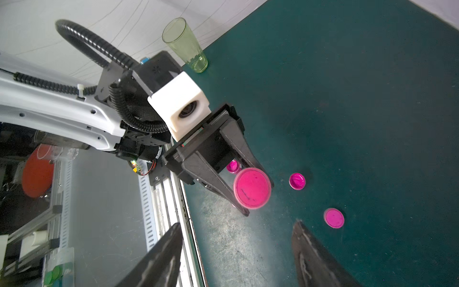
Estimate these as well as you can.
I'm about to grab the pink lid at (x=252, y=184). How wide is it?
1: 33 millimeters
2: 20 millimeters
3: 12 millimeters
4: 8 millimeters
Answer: 1
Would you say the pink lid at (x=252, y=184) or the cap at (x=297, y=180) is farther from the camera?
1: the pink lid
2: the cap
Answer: 2
